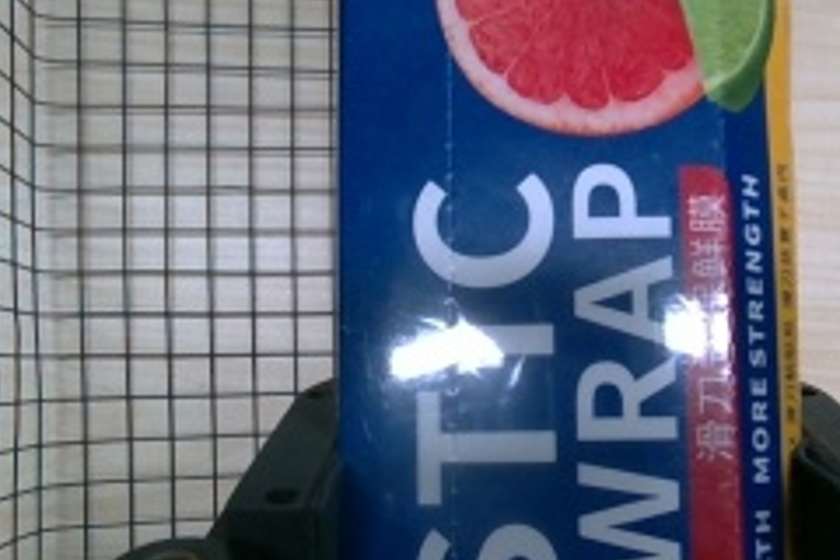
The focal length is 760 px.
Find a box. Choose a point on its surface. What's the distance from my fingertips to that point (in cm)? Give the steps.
Where the fingertips would meet: pixel (552, 425), depth ≈ 11.2 cm
Box: pixel (565, 397), depth ≈ 8.0 cm
Forward = object depth − fingertip depth = 8.0 − 11.2 = -3.2 cm
Right of the fingertips ≈ -0.2 cm
Down from the fingertips ≈ -0.5 cm
Distance = √(forward² + right² + down²) = √((-3.2)² + (-0.2)² + (-0.5)²) = 3.2 cm
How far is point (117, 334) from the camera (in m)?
0.24
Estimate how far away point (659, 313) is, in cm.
8.0
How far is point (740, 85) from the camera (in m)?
0.08
